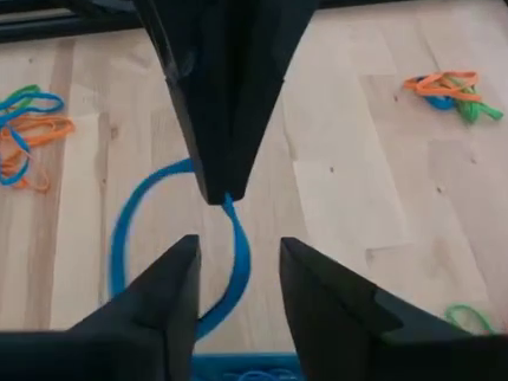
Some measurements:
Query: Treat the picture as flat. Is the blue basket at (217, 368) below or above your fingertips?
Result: below
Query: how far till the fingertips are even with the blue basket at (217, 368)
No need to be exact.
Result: 12 centimeters
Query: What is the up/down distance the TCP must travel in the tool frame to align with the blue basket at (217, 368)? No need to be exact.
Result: down by 17 centimeters
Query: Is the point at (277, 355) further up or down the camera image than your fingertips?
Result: down
